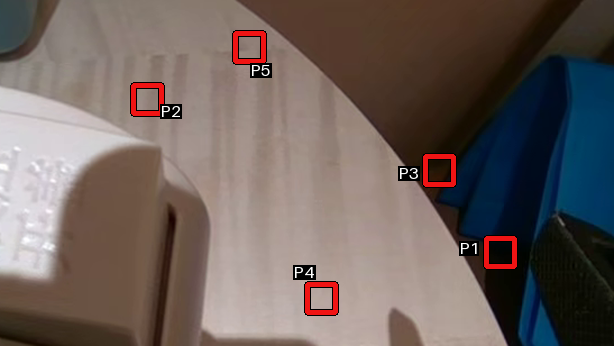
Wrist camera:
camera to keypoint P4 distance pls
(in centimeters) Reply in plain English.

The depth is 25.1 cm.

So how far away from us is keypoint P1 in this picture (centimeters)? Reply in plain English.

Approximately 60.6 cm.

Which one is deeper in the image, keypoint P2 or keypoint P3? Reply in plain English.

Keypoint P3, it's more distant.

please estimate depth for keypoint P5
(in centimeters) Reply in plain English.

Around 29.7 cm.

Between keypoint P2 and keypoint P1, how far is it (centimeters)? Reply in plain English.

Looks like 40.5 cm.

